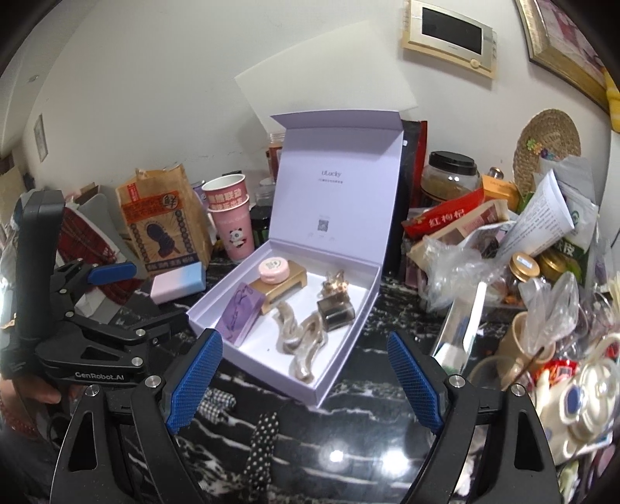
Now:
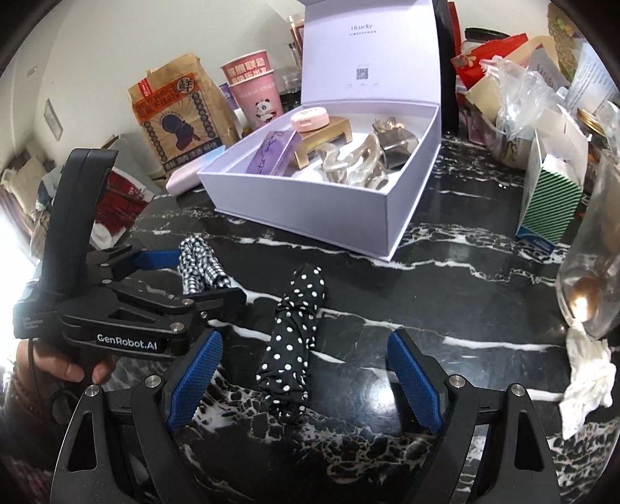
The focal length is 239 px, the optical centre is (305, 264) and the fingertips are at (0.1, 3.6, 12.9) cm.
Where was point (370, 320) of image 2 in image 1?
[304, 443]
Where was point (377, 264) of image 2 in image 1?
[310, 409]
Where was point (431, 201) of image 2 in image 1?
[355, 358]
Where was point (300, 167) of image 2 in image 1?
[263, 313]
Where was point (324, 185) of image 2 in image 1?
[280, 373]
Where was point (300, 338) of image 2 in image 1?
[266, 454]
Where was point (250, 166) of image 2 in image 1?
[225, 312]
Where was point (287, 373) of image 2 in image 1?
[261, 471]
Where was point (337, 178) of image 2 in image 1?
[289, 350]
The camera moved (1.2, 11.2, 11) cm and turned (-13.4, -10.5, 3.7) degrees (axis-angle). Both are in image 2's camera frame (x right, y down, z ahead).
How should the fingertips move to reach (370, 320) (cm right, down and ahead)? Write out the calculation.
Match in image 1: (304, 443)
Lens distortion: too large to triangulate
Depth: about 14.5 cm
Right of the camera: about 4.1 cm
Down from the camera: about 3.5 cm
From the fingertips = (right, down, depth) - fingertips = (4.1, 3.5, 14.5) - (0.1, 3.6, 12.9) = (4.0, -0.1, 1.6) cm
Would the fingertips close on that exact spot? no
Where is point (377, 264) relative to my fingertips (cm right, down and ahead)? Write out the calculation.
Match in image 1: (310, 409)
Lens distortion: too large to triangulate
Depth: about 17.1 cm
Right of the camera = (x - centre x) * depth / focal length = (377 - 305) * 17.1 / 239 = 5.2 cm
Down from the camera = (y - centre y) * depth / focal length = (264 - 264) * 17.1 / 239 = 0.0 cm
From the fingertips = (right, down, depth) - fingertips = (5.2, 0.0, 17.1) - (0.1, 3.6, 12.9) = (5.1, -3.6, 4.2) cm
Would the fingertips close on that exact spot? no
